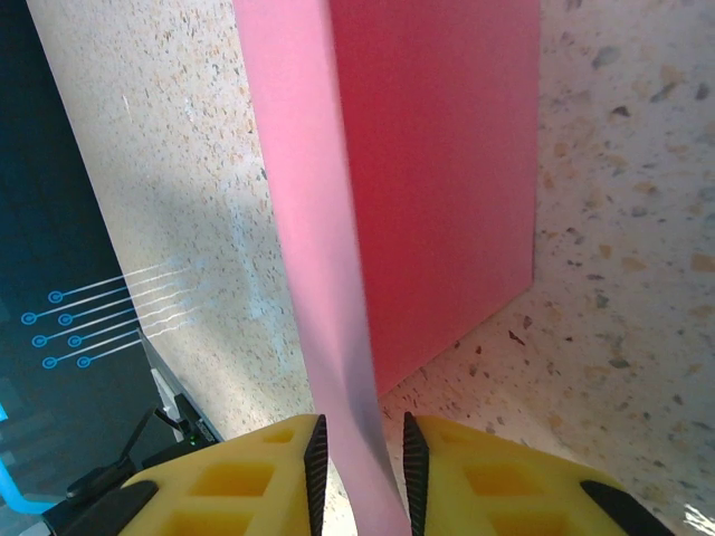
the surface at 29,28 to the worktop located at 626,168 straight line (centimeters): 72.4
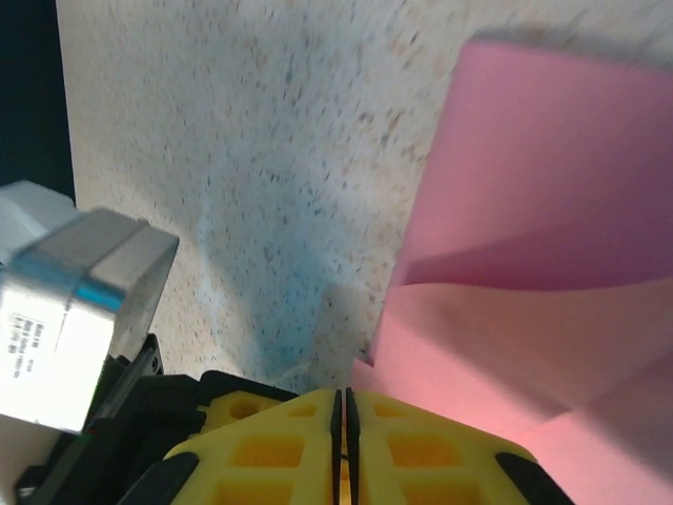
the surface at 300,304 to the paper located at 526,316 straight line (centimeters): 9.3
